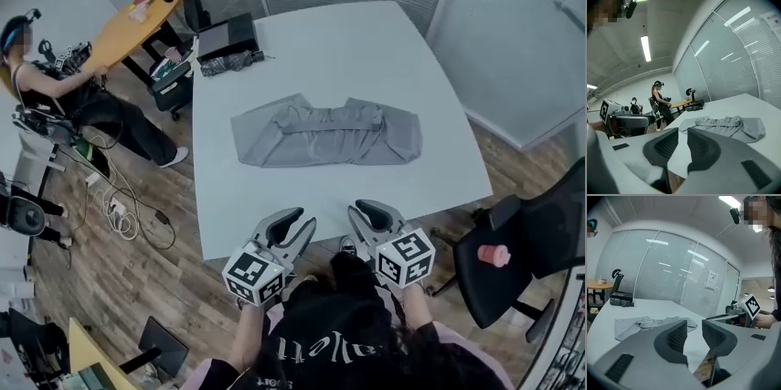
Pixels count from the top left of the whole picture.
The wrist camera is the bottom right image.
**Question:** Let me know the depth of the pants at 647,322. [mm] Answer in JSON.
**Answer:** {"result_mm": 359}

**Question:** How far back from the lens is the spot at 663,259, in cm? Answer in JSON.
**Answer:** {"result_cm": 114.9}

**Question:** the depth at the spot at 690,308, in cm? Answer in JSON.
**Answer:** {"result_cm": 137.7}

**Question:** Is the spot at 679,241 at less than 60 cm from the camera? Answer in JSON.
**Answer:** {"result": false}

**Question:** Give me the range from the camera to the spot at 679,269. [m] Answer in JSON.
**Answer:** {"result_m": 1.233}

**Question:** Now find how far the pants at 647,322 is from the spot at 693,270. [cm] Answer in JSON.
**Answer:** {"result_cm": 127.7}

